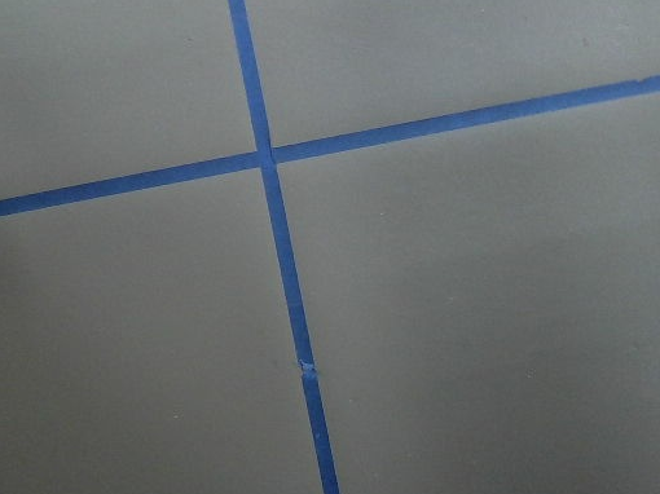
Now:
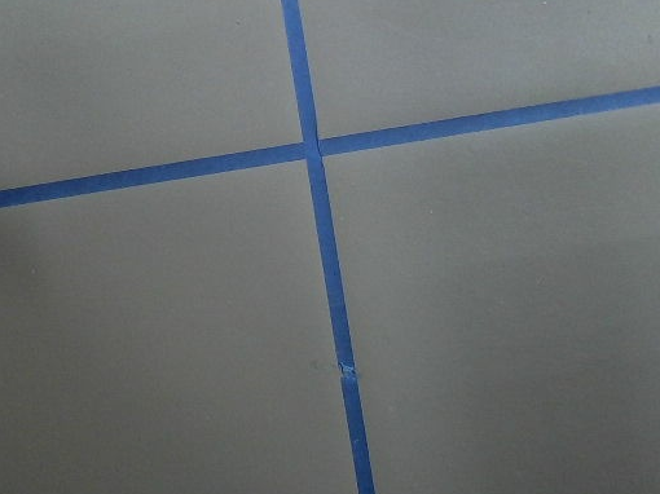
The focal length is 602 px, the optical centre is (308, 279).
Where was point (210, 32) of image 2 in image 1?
[166, 51]
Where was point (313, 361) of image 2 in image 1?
[274, 359]
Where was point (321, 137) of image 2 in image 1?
[274, 146]
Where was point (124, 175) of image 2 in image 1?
[90, 187]
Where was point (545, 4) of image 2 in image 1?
[483, 12]
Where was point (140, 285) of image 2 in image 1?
[108, 291]
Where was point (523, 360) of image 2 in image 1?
[474, 352]
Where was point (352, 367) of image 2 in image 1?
[312, 365]
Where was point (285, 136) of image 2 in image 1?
[239, 146]
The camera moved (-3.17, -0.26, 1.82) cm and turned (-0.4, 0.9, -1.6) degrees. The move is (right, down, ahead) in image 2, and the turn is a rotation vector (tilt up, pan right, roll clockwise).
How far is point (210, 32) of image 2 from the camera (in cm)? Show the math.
In image 1: (166, 51)
Lens distortion: small
Without the rotation = (166, 51) rotated by (0.4, -0.9, 1.6) degrees = (162, 41)
Disparity in x = 162 - 210 = -48 px
Pixels from centre = 162 - 308 = -146 px
Depth = (focal length × move right - pixels from centre × move ahead) / disparity = (602 × (-3.17) - (-146) × 1.82) / (-48) = (-1908.34 - (-265.72)) / (-48) = -1642.62 / (-48) = 34.2 cm
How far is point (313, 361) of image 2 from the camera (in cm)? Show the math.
In image 1: (274, 359)
Lens distortion: small
Without the rotation = (274, 359) rotated by (0.4, -0.9, 1.6) degrees = (262, 354)
Disparity in x = 262 - 313 = -51 px
Pixels from centre = 262 - 308 = -46 px
Depth = (focal length × move right - pixels from centre × move ahead) / disparity = (602 × (-3.17) - (-46) × 1.82) / (-51) = (-1908.34 - (-83.72)) / (-51) = -1824.62 / (-51) = 35.8 cm
